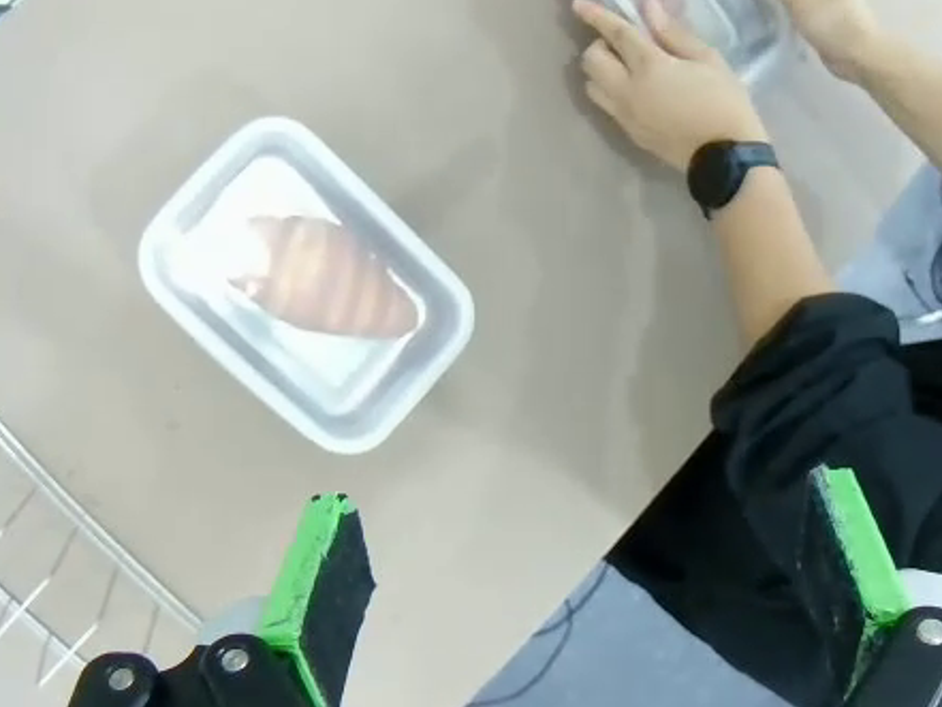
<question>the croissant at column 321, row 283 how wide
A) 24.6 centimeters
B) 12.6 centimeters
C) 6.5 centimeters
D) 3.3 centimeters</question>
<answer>C</answer>
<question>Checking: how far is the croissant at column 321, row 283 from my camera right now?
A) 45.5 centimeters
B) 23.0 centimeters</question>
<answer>A</answer>
